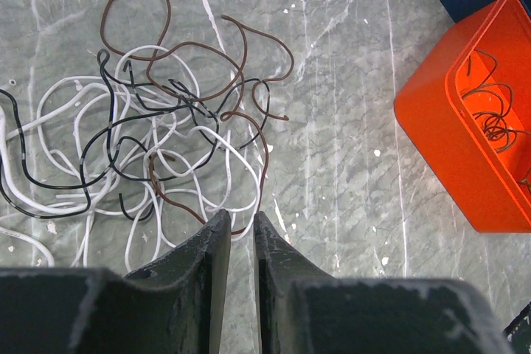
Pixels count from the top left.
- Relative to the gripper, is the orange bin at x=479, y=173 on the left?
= nope
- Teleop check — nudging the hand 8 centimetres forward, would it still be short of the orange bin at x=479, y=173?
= yep
